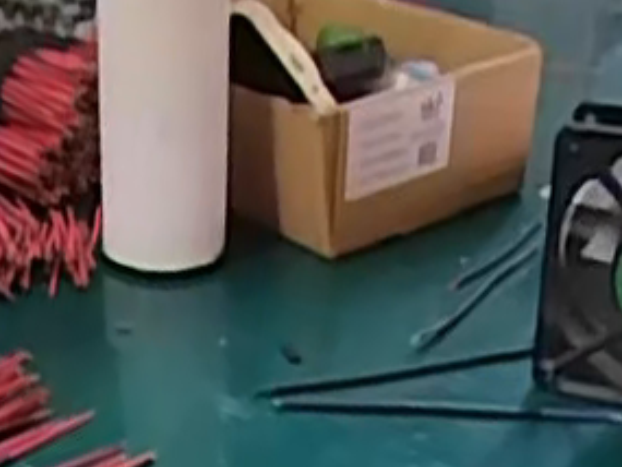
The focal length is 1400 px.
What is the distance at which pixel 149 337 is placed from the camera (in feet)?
2.140

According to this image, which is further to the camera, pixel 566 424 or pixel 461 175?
pixel 461 175

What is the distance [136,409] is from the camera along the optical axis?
582 mm

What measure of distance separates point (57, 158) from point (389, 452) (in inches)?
10.65

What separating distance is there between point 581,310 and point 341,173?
15.0cm

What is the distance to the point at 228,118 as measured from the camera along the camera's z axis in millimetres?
691

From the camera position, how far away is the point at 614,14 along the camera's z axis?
1566mm

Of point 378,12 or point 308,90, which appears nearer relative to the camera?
point 308,90

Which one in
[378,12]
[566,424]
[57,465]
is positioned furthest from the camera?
[378,12]

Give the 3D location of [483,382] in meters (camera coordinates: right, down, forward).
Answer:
(0.073, 0.064, 0.610)

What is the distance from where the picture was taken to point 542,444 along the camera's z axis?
58.0 centimetres

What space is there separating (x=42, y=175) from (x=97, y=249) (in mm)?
53

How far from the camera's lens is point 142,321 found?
66.5 centimetres

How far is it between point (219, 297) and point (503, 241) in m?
0.167

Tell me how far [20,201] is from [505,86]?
26.8 centimetres

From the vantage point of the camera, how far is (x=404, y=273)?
713 millimetres

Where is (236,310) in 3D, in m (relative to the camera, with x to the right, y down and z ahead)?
(-0.035, 0.037, 0.663)

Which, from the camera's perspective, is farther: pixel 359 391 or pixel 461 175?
pixel 461 175

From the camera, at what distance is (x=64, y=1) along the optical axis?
0.999m

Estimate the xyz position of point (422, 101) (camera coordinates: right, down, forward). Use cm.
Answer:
(5.6, -6.7, 72.3)

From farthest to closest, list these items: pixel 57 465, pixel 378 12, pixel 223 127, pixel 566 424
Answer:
pixel 378 12 > pixel 223 127 > pixel 566 424 > pixel 57 465

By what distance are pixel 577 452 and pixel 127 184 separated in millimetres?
257

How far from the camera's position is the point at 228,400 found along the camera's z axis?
1.928ft
